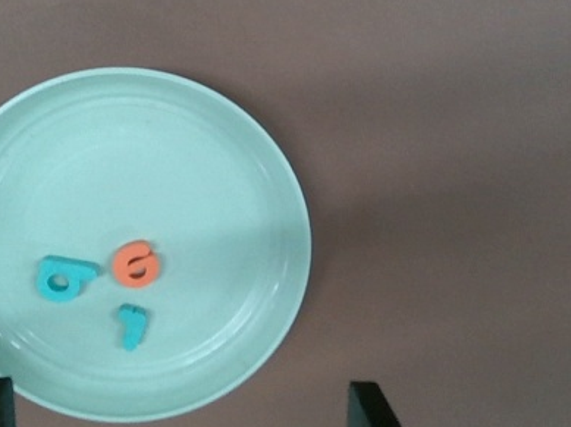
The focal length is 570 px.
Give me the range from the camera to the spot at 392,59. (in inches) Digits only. 12.6
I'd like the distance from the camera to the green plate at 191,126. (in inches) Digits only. 11.8
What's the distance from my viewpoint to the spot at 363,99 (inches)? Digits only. 12.7
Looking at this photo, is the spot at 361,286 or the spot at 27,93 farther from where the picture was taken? spot at 361,286
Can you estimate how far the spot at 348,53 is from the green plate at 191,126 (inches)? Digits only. 3.8
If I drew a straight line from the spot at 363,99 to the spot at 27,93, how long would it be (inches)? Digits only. 7.0
